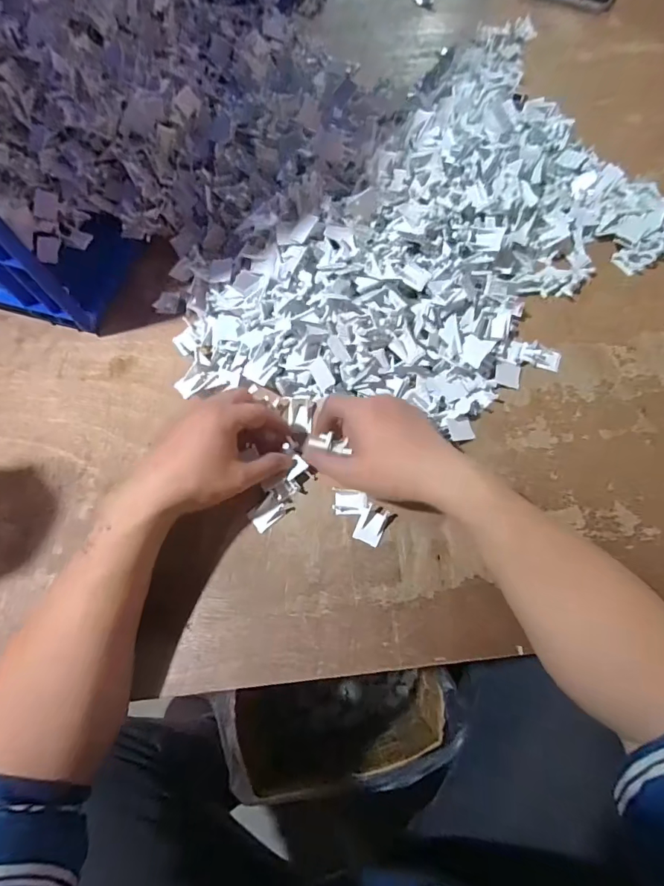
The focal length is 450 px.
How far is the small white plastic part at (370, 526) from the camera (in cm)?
40.6
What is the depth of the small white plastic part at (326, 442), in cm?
41.9
